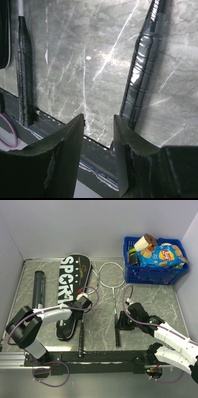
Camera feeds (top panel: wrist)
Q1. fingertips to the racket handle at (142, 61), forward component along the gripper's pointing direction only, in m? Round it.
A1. Estimated 0.06 metres.

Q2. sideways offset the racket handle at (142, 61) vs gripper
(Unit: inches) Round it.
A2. For the racket handle at (142, 61): 2 inches to the right.

